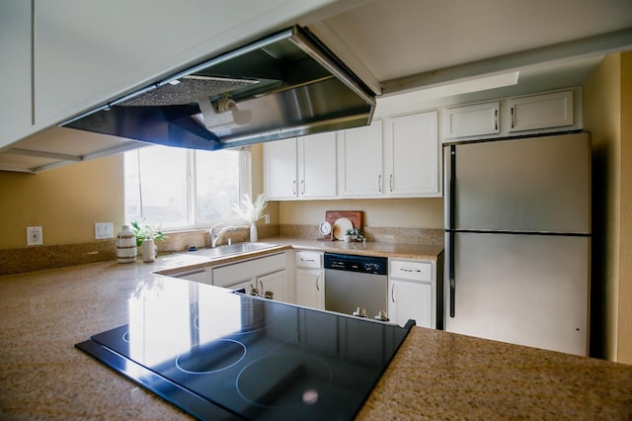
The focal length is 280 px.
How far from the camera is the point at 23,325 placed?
2.92ft

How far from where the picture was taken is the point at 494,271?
1.90m

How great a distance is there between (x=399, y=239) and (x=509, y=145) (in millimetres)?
1313

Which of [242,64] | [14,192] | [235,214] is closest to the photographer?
[242,64]

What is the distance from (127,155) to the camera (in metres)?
2.16

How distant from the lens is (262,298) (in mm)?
1198

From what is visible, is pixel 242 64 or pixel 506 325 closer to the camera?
pixel 242 64

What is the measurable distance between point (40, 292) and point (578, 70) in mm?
3121

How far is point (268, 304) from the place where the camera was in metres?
1.12

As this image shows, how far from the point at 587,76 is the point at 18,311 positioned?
125 inches

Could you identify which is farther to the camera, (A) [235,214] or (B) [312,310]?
(A) [235,214]

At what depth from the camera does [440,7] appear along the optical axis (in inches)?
18.8

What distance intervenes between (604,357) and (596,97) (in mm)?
1588

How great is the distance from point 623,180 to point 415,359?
1760 mm

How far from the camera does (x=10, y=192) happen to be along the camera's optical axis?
1.61 m

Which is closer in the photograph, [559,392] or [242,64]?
[559,392]

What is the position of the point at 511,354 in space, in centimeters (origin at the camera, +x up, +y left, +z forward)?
(-35, -47, 68)

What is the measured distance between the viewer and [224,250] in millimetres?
2580

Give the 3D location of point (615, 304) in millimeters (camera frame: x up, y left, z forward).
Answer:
(-525, -1670, 1565)

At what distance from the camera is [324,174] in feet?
9.66

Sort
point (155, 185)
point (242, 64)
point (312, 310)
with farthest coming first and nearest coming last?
point (155, 185), point (312, 310), point (242, 64)

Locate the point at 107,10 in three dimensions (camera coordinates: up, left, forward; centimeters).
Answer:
(41, 43, 58)

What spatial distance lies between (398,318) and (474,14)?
218 centimetres
